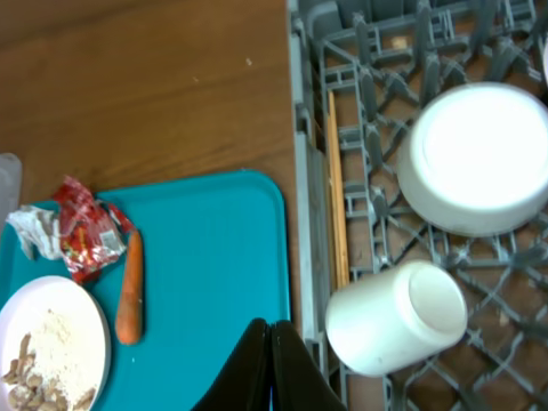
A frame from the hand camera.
Q1. I'd like the real length of the white cup at [399, 313], please. Answer in inches. Leave out the unit.
A1. 3.9

